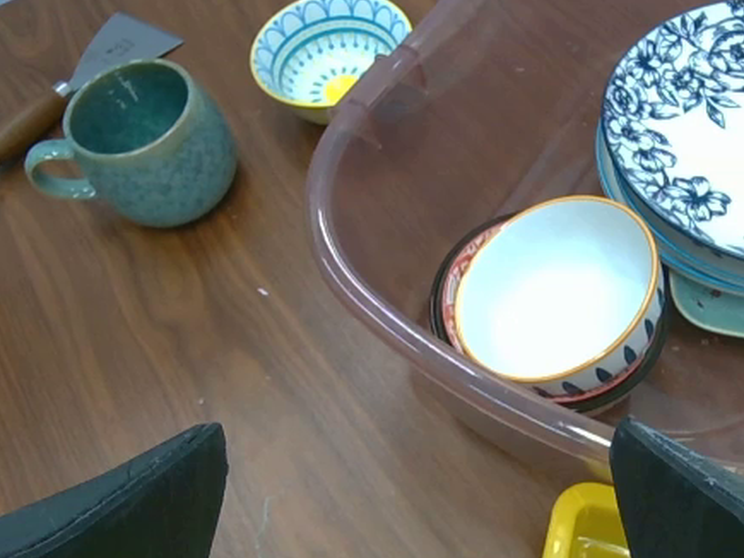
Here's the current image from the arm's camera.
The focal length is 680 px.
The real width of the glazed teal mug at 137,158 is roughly 12 centimeters.
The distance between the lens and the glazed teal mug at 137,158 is 43 centimeters.
